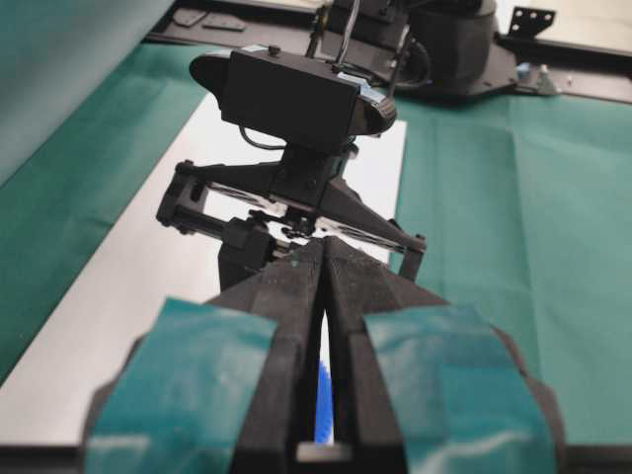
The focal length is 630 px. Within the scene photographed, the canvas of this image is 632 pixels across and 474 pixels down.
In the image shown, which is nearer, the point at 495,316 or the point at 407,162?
the point at 495,316

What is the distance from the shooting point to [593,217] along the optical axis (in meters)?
0.487

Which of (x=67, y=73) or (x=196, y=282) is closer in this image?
(x=196, y=282)

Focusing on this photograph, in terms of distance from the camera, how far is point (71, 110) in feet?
1.844

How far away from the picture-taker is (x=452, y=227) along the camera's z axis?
463 mm

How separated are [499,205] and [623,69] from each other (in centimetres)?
34.6

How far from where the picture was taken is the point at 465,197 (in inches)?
19.51

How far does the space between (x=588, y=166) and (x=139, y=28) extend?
481 millimetres

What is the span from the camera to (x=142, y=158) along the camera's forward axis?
1.687 ft

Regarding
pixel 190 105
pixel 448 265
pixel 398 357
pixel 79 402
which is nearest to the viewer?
pixel 398 357

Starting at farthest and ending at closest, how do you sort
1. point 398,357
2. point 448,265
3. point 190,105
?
point 190,105 → point 448,265 → point 398,357

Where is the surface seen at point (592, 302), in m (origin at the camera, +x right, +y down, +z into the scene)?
(0.188, 0.046, 0.408)

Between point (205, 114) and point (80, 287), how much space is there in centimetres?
24.7

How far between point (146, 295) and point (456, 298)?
194mm

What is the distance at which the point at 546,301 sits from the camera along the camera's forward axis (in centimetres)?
40.5

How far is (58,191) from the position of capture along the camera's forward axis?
1.542ft

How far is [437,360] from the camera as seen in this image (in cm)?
7.6

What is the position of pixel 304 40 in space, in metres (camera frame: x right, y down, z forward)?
(0.000, -0.224, 0.735)

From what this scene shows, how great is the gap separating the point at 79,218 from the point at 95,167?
0.070m

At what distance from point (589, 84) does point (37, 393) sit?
0.615 metres

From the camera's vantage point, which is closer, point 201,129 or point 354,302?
point 354,302

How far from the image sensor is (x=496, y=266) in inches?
16.96

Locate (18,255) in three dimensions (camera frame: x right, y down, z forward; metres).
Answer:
(-0.187, 0.015, 0.409)
